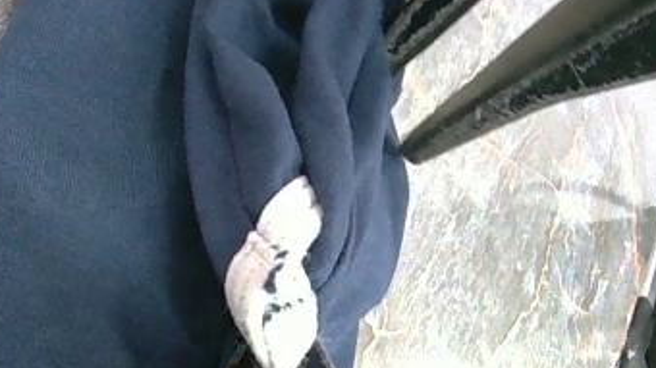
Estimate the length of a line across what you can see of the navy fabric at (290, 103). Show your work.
True size: about 3.8 cm
Opposite edges: (185, 101), (390, 106)
Size in pixels = sqrt((390 - 185)^2 + (106 - 101)^2) = 205 px
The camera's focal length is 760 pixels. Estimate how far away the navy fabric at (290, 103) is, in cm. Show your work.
Depth = focal length * true size / size in pixels = 760 * 3.8 / 205 = 14.1 cm
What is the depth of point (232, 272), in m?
0.115
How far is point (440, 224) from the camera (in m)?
0.212
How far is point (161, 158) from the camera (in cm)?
13.1
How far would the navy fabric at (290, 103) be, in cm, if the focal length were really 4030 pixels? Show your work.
Depth = focal length * true size / size in pixels = 4030 * 3.8 / 205 = 74.7 cm
